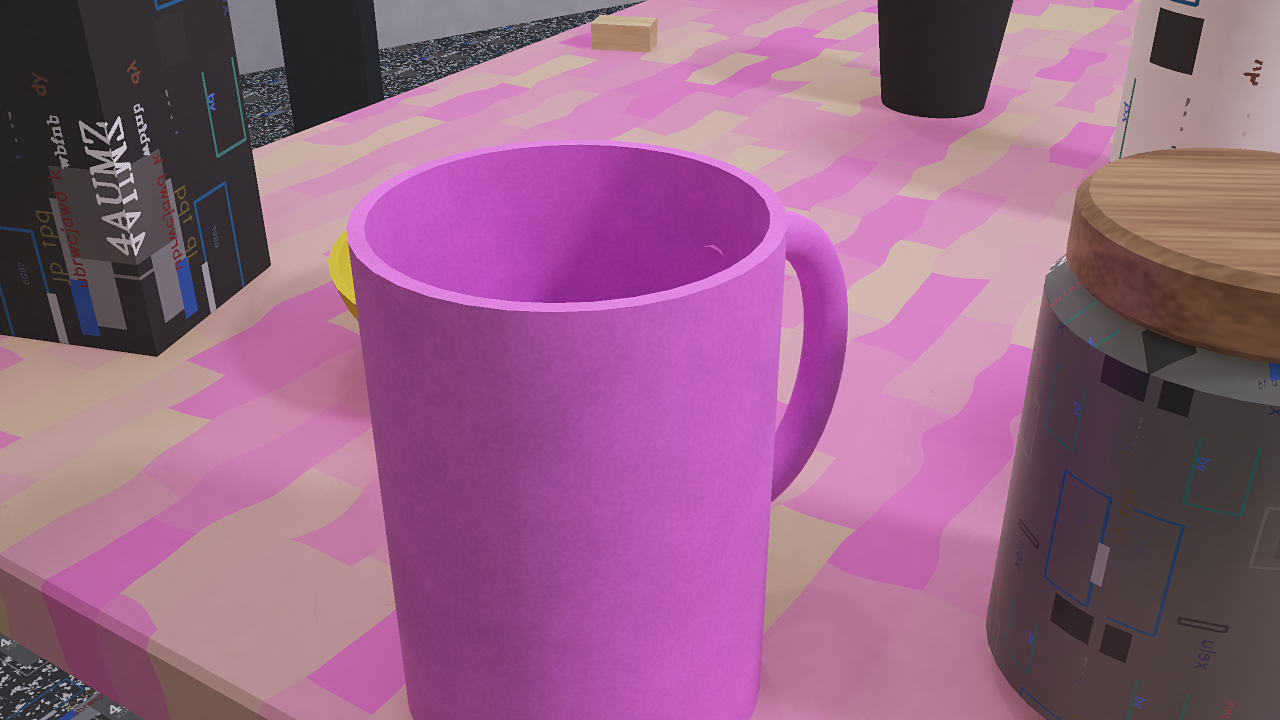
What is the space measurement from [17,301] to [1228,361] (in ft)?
1.166

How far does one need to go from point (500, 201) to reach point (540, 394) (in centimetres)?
7.1

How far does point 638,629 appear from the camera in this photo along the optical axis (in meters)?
0.217

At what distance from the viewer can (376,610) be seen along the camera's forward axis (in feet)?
0.940

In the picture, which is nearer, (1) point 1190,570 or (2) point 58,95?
(1) point 1190,570

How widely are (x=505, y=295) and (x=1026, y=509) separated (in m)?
0.115

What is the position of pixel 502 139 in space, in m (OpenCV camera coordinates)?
(-0.064, -0.103, 0.572)

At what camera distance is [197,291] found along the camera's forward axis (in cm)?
40.8

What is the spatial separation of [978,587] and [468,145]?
0.351 meters

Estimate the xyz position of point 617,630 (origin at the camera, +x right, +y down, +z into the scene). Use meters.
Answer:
(-0.004, 0.048, 0.216)

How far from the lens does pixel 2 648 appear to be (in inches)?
54.93

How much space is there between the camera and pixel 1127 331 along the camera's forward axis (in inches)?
8.25

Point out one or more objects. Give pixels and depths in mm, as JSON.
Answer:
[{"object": "block", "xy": [624, 33], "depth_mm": 698}]

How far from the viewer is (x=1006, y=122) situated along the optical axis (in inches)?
23.26

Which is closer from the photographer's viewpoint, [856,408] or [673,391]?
[673,391]

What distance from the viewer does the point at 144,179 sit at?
374mm

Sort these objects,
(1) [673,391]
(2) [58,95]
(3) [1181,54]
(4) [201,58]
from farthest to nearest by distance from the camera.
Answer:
1. (3) [1181,54]
2. (4) [201,58]
3. (2) [58,95]
4. (1) [673,391]

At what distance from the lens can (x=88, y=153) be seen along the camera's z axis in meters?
0.360
